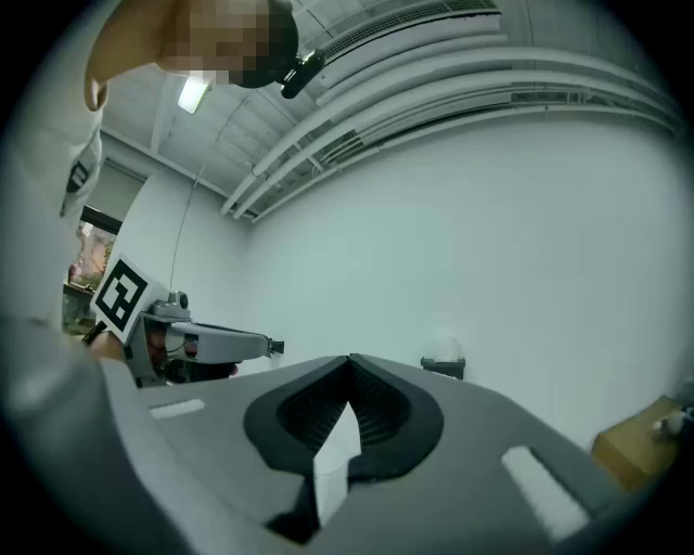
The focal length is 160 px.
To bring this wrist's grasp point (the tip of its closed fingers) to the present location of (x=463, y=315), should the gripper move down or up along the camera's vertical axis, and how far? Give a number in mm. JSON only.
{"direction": "down", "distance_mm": 117}

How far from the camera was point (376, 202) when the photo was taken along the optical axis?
101.9cm

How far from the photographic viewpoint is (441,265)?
0.697 m

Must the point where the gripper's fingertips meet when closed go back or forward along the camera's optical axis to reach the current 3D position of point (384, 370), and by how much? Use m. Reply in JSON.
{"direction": "back", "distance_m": 0.024}

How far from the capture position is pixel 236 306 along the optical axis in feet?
5.818

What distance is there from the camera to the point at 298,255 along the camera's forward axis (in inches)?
51.42

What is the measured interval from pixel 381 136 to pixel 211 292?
7.545ft

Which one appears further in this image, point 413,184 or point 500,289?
point 413,184

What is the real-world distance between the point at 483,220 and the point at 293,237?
1.405 m

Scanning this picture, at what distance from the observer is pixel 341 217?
1161 mm

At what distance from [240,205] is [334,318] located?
213.4cm

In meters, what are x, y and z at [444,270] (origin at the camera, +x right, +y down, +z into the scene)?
(0.433, -0.022, 0.685)

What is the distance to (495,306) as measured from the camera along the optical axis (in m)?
0.527

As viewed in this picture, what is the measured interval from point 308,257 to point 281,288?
0.369 meters

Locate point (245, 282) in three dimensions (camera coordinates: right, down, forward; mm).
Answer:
(-1247, 86, 1784)

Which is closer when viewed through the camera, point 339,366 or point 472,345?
point 339,366

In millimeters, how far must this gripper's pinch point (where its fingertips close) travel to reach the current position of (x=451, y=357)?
610

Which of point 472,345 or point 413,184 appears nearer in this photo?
point 472,345

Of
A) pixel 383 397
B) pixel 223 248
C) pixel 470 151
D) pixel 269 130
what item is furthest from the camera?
pixel 223 248

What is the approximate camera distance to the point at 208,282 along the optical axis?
5.064ft

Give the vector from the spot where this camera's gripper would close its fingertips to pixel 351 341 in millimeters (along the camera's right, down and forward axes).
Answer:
(22, 302, 724)

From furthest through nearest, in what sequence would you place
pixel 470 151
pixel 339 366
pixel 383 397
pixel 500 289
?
pixel 470 151 → pixel 500 289 → pixel 339 366 → pixel 383 397

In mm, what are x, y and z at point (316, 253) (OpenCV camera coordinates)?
(-244, -165, 1193)

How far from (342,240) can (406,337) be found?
71.8cm

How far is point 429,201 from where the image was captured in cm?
81.4

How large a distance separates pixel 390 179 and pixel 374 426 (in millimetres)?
1231

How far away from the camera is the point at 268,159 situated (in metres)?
1.188
